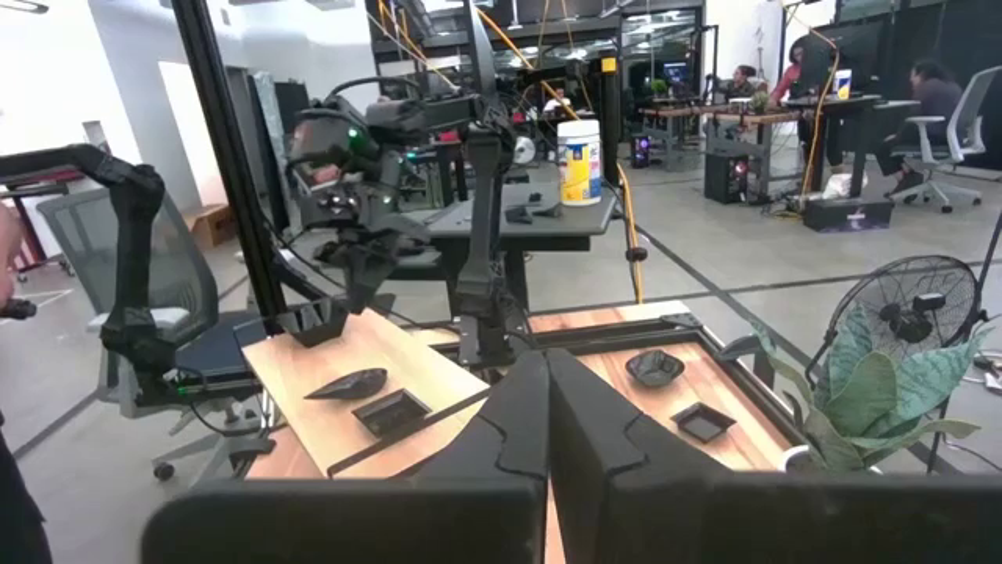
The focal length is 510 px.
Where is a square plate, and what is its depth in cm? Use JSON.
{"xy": [700, 420], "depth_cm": 69.2}
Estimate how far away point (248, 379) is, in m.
0.914
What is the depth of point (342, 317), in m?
0.735
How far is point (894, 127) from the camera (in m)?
4.100
